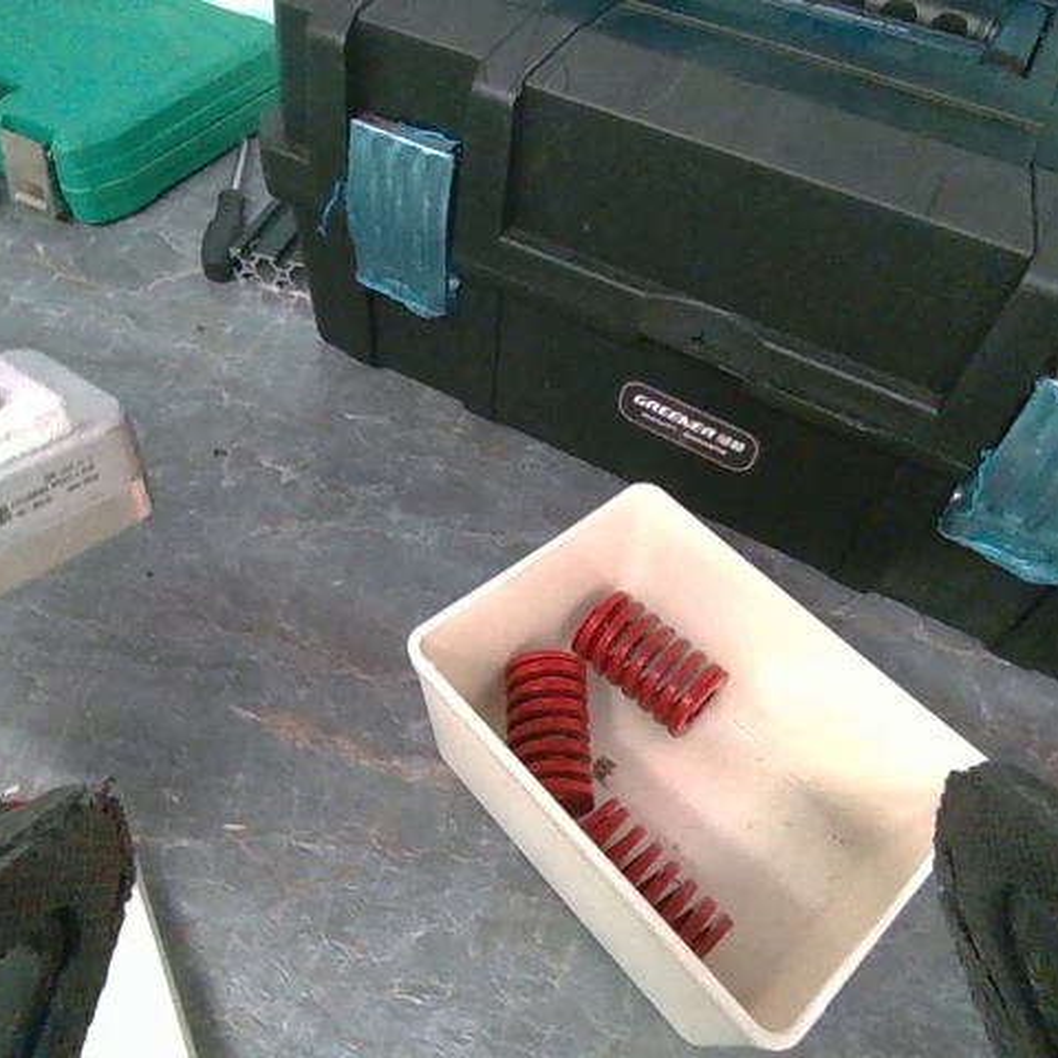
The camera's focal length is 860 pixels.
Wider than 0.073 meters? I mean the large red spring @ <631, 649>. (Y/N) N.
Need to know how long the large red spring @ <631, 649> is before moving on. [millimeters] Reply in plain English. In the real world, the longest dimension of the large red spring @ <631, 649> is about 52 millimeters.
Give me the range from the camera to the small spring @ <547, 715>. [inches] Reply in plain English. The depth of the small spring @ <547, 715> is 11 inches.
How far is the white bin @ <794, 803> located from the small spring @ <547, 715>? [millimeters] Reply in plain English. The vector from the white bin @ <794, 803> to the small spring @ <547, 715> has a length of 96 millimeters.
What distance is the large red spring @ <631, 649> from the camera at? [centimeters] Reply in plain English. Seen from the camera, the large red spring @ <631, 649> lies at a depth of 31 centimeters.
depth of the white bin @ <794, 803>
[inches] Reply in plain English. Seen from the camera, the white bin @ <794, 803> lies at a depth of 12 inches.
